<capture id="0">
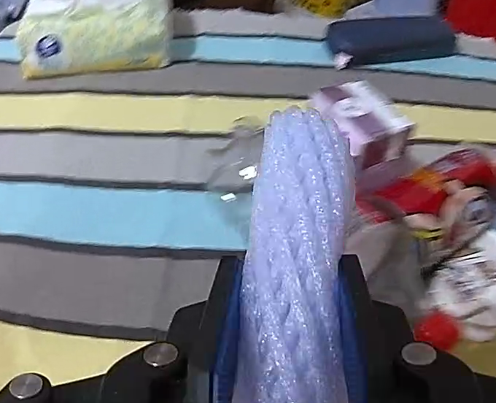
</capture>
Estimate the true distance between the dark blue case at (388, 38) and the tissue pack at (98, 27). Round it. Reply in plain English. Straight-line distance, the dark blue case at (388, 38) to the tissue pack at (98, 27): 26 cm.
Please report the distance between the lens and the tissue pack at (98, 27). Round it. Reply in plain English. The range from the camera to the tissue pack at (98, 27) is 33 cm.
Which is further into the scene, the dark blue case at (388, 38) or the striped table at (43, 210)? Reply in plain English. Of the dark blue case at (388, 38) and the striped table at (43, 210), the one with the larger depth is the dark blue case.
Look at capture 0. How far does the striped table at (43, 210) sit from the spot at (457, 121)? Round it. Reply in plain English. The real-world distance between the spot at (457, 121) and the striped table at (43, 210) is approximately 32 cm.
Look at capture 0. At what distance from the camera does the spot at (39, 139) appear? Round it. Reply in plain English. The range from the camera to the spot at (39, 139) is 30 cm.
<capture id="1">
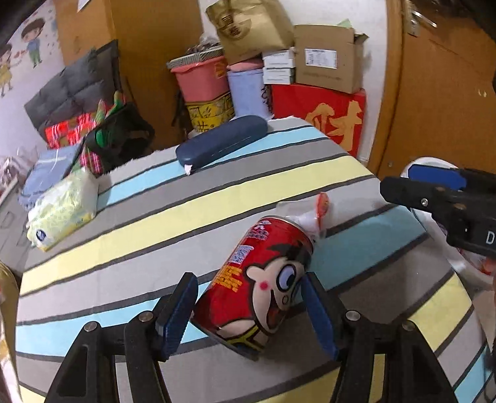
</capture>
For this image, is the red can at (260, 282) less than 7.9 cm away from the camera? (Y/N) N
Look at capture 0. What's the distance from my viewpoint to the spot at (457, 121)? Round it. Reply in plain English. The spot at (457, 121) is at a depth of 34 cm.
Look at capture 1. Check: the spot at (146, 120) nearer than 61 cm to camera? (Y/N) N
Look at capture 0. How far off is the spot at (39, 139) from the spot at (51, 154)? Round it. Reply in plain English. The estimated distance from the spot at (39, 139) to the spot at (51, 154) is 2 cm.
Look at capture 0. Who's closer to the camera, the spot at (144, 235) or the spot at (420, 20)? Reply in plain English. Weighing the spot at (144, 235) against the spot at (420, 20) for camera distance, the nearer is the spot at (144, 235).
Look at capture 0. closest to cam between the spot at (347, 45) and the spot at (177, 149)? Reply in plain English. Out of the spot at (347, 45) and the spot at (177, 149), closest to the camera is the spot at (177, 149).
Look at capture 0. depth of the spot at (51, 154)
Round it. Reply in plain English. The spot at (51, 154) lies at roughly 29 cm from the camera.
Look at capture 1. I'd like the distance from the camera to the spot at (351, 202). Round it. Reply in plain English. Relative to the camera, the spot at (351, 202) sits at a depth of 19 cm.
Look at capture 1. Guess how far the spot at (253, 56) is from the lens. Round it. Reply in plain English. In camera coordinates, the spot at (253, 56) has a depth of 68 cm.
